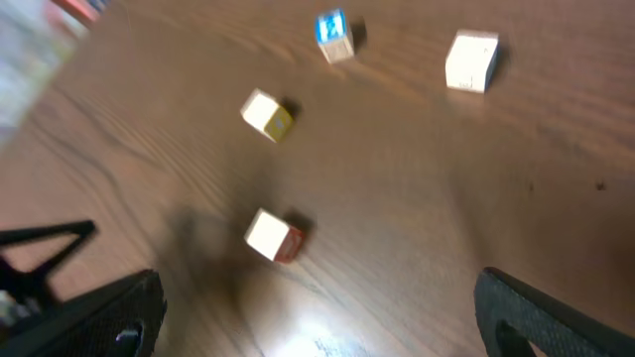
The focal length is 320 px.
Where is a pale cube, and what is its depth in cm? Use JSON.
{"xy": [272, 237], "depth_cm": 25.8}
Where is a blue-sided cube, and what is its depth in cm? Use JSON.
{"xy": [333, 38], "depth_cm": 30.5}
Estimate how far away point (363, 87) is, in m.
0.304
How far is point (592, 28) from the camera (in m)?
0.241
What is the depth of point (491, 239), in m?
0.223
